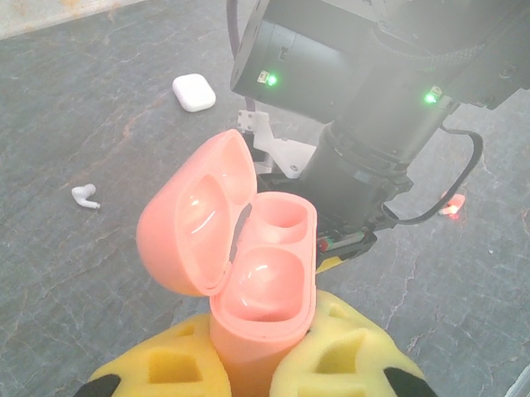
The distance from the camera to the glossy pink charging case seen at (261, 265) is 8.5 cm.
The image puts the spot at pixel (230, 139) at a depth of 10.2 cm.
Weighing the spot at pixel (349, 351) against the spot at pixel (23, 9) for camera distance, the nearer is the spot at pixel (349, 351).
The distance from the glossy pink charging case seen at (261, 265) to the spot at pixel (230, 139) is 3.7 cm.
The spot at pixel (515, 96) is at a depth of 52.5 cm.
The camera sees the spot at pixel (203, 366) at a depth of 6.6 cm.
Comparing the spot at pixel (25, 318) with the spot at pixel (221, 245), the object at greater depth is the spot at pixel (25, 318).
